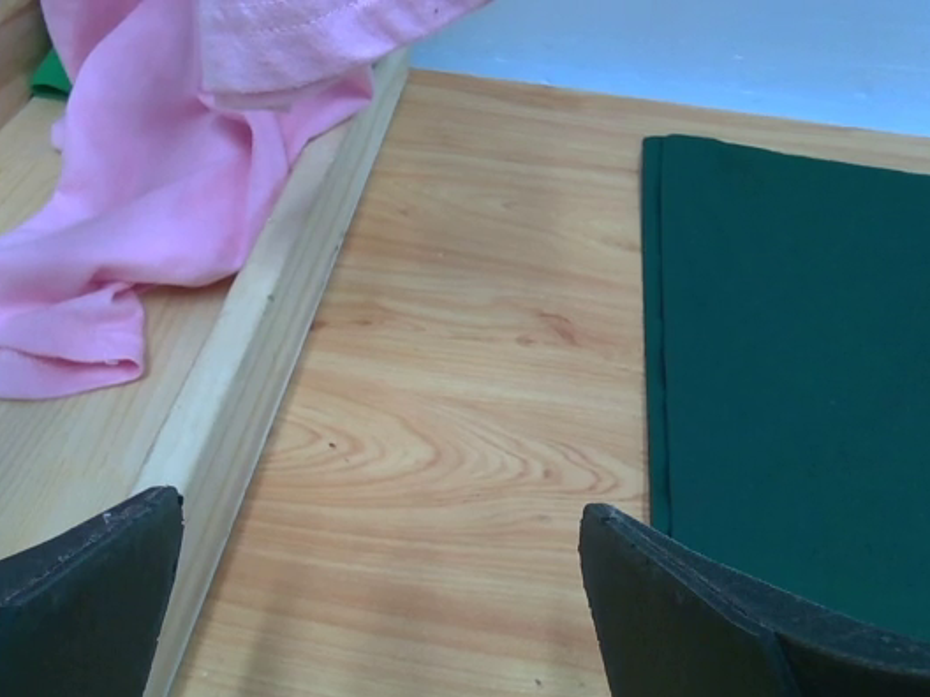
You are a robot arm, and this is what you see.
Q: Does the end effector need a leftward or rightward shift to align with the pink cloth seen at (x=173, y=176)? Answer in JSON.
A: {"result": "left"}
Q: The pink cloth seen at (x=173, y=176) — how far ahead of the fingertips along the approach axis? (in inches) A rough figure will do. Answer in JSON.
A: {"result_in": 9}
